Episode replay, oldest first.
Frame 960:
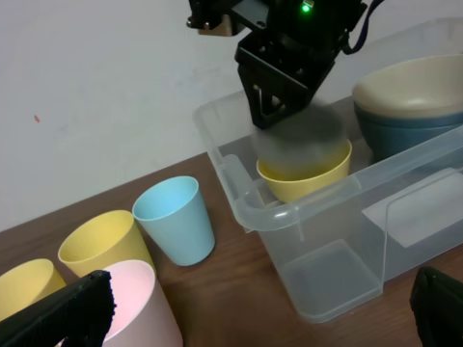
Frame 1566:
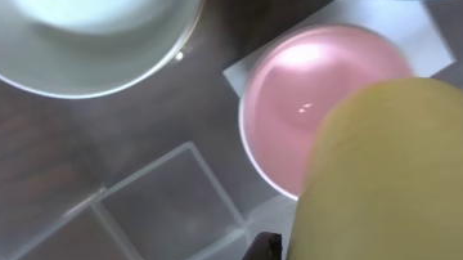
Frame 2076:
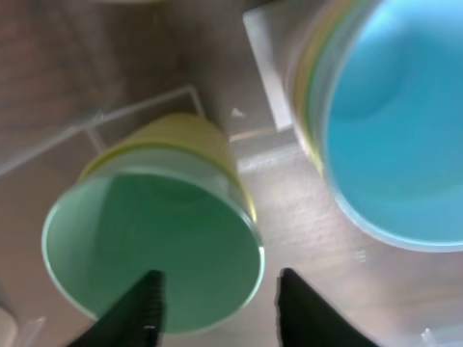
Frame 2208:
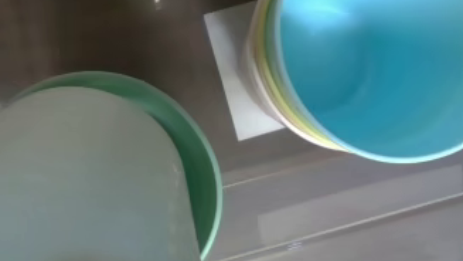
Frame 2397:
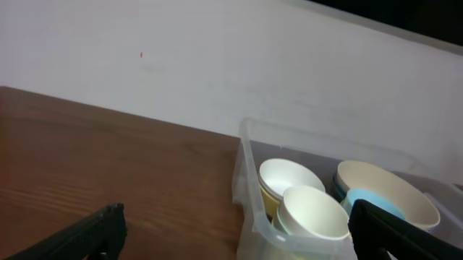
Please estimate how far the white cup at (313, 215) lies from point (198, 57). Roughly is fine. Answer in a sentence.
The actual distance between the white cup at (313, 215) and point (198, 57) is close to 0.45 metres.
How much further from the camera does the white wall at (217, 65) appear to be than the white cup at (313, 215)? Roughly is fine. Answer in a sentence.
The depth gap between the white cup at (313, 215) and the farther white wall at (217, 65) is 0.31 metres.
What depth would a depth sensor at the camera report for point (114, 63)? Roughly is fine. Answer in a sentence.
Seen from the camera, point (114, 63) lies at a depth of 0.59 metres.
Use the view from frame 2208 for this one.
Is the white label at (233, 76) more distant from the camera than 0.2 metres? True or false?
true
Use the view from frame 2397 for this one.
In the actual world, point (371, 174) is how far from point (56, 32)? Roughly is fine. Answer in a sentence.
The vector from point (371, 174) to point (56, 32) has a length of 0.78 metres.
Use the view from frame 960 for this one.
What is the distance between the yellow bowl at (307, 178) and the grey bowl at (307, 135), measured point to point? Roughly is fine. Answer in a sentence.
A straight line from the yellow bowl at (307, 178) to the grey bowl at (307, 135) would be 0.05 metres long.
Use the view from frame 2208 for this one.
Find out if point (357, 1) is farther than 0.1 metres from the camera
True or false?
true
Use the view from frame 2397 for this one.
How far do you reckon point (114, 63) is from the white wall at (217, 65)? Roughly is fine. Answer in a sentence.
The vector from point (114, 63) to the white wall at (217, 65) has a length of 0.26 metres.
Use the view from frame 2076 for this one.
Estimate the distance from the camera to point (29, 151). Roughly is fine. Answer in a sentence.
Point (29, 151) sits 0.21 metres from the camera.
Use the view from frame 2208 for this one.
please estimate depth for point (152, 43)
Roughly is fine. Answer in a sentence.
The z-distance from the camera to point (152, 43) is 0.25 metres.
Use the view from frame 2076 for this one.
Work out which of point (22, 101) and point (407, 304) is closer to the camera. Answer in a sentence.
Out of point (22, 101) and point (407, 304), closest to the camera is point (22, 101).
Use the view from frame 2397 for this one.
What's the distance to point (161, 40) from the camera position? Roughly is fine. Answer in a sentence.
Point (161, 40) sits 0.56 metres from the camera.
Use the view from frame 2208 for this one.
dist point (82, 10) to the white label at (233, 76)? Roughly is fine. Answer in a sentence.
Point (82, 10) and the white label at (233, 76) are 0.09 metres apart.
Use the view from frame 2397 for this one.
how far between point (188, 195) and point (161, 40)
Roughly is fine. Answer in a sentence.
The actual distance between point (188, 195) and point (161, 40) is close to 0.37 metres.
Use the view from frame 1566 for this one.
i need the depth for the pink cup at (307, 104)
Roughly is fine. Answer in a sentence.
The pink cup at (307, 104) is at a depth of 0.25 metres.
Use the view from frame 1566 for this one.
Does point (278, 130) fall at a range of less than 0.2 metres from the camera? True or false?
false
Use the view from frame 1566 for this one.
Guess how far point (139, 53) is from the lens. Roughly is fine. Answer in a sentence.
The estimated depth of point (139, 53) from the camera is 0.22 metres.
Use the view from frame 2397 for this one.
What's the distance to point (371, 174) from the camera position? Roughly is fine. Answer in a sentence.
Along the camera's viewing axis, point (371, 174) is 0.48 metres out.
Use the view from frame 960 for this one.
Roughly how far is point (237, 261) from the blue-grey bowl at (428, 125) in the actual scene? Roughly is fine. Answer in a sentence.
distance from point (237, 261) to the blue-grey bowl at (428, 125) is roughly 0.25 metres
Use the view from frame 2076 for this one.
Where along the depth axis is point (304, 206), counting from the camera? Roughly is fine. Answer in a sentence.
Point (304, 206) appears at a camera distance of 0.24 metres.
